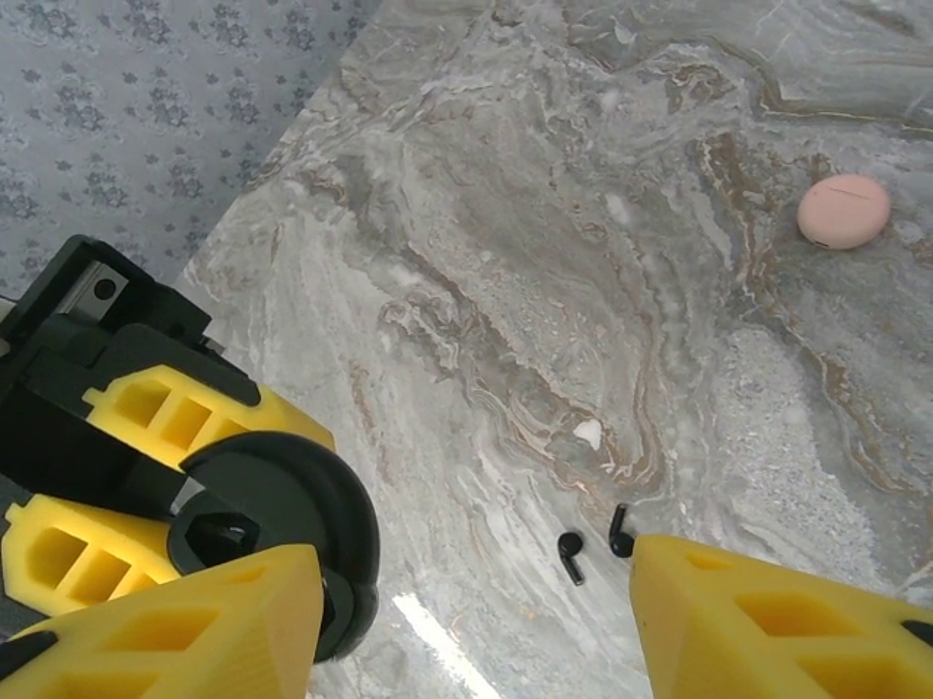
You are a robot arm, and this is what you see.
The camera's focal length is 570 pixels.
> What's the sideways correction so the jaws line up with the pink disc? [mm] Tell me briefly.
Something like 235 millimeters to the right.
> how much left or right till im lined up with the case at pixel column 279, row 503
[mm] Tell me briefly.
40 millimeters to the left, roughly.
> How deep is the case relative to the fingertips, in the gripper's pointing direction? [mm] Tell me briefly.
23 millimeters more.
> Would a 560 millimeters advance of the TCP along its approach vector fall short of the pink disc?
No.
